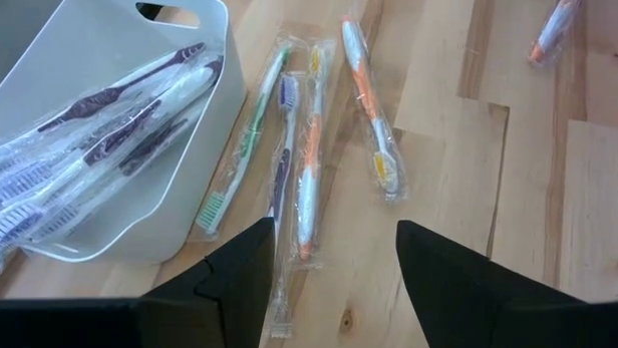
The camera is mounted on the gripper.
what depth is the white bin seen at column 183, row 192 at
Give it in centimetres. 22.2 cm.
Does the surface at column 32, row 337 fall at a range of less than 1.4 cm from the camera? No.
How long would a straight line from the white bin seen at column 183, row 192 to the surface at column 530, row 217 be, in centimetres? 24.6 cm.
